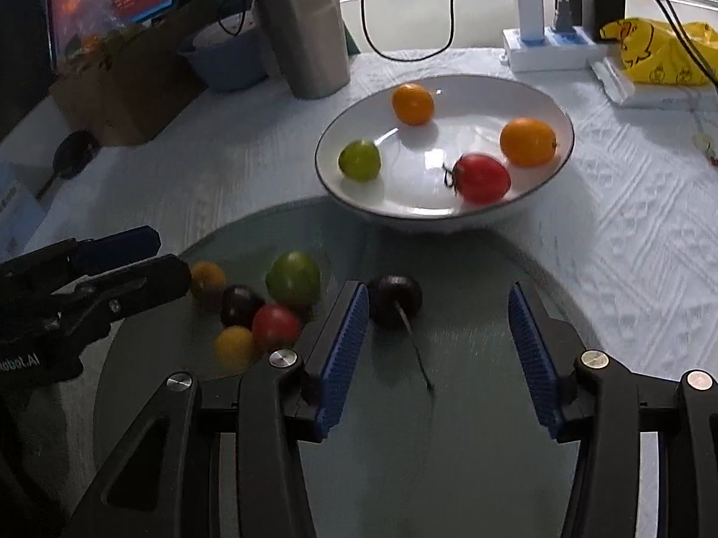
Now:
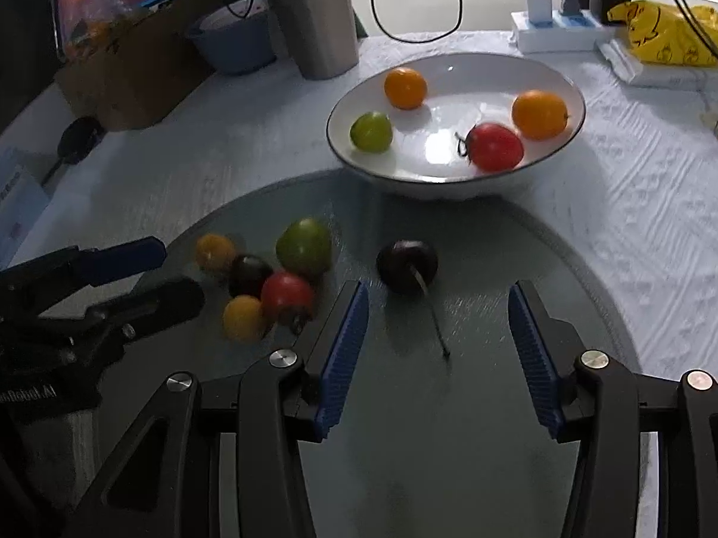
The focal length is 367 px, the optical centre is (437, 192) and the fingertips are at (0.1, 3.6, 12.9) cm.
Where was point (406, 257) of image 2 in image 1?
[391, 293]
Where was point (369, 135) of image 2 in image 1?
[357, 165]
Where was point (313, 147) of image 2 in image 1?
[303, 173]
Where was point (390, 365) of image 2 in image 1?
[378, 394]
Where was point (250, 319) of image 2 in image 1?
[242, 350]
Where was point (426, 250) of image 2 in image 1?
[410, 287]
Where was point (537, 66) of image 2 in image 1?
[527, 90]
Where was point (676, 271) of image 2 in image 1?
[661, 302]
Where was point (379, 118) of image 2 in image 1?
[368, 147]
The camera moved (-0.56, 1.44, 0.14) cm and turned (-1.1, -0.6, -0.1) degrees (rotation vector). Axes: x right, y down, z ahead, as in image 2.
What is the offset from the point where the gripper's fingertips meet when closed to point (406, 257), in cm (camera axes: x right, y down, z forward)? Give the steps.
Same point in image 1: (391, 293)
Lens distortion: too large to triangulate
Estimated depth ~ 16.2 cm
Right of the camera = (x - centre x) * depth / focal length = (406 - 437) * 16.2 / 367 = -1.4 cm
Down from the camera = (y - centre y) * depth / focal length = (257 - 192) * 16.2 / 367 = 2.9 cm
Offset = (right, down, depth) - fingertips = (-1.4, 2.9, 16.2) - (0.1, 3.6, 12.9) = (-1.5, -0.7, 3.3) cm
Would closing now pinch that exact spot? no
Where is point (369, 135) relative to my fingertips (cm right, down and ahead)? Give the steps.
Same point in image 1: (357, 165)
Lens distortion: small
With the camera's turn undone = (357, 165) rotated by (1.1, 0.6, 0.1) degrees = (361, 158)
Disparity in y = 158 - 135 = 23 px
Pixels from centre = 158 - 192 = -34 px
Depth = (focal length * move down - pixels from centre * move ahead) / disparity = (367 * 1.44 - (-34) * 0.14) / 23 = (528.48 - (-4.76)) / 23 = 533.24 / 23 = 23.2 cm
Right of the camera = (x - centre x) * depth / focal length = (369 - 437) * 23.2 / 367 = -4.3 cm
Down from the camera = (y - centre y) * depth / focal length = (135 - 192) * 23.2 / 367 = -3.6 cm
Offset = (right, down, depth) - fingertips = (-4.3, -3.6, 23.2) - (0.1, 3.6, 12.9) = (-4.4, -7.2, 10.3) cm
Would closing now pinch that exact spot? no
